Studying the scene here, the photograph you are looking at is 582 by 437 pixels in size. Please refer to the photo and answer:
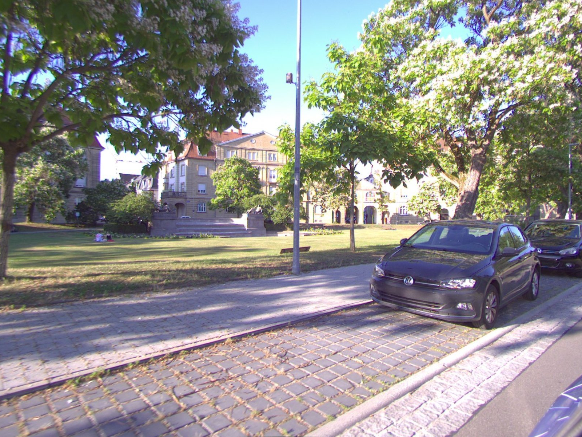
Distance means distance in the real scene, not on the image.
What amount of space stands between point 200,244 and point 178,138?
826 inches

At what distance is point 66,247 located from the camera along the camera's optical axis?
23.4 m

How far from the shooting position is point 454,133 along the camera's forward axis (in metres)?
22.6

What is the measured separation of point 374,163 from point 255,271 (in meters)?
4.85

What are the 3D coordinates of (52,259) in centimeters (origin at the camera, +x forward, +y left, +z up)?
(1711, 1149, -190)

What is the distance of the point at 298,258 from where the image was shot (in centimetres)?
1008

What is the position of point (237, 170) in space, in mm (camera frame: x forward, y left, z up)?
(65084, 9741, 8336)

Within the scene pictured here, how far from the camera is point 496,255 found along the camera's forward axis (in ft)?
17.5

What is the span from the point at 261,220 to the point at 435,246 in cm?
5216

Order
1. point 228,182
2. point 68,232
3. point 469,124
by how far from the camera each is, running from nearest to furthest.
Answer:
point 469,124 → point 68,232 → point 228,182

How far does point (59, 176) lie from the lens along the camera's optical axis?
1659 inches

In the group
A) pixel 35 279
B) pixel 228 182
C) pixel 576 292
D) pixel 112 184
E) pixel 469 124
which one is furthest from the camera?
pixel 228 182

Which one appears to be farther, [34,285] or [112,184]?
[112,184]

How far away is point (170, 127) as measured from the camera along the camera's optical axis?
20.6ft

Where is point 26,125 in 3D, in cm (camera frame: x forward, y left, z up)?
(573, 428, 145)

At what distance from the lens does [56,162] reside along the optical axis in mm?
52202

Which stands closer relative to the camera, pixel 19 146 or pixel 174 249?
pixel 19 146

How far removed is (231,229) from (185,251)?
101 feet

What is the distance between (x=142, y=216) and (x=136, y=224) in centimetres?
276

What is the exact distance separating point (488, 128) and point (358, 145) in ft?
38.7

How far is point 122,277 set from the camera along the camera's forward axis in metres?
6.75

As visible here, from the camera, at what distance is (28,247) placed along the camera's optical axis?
23020 mm
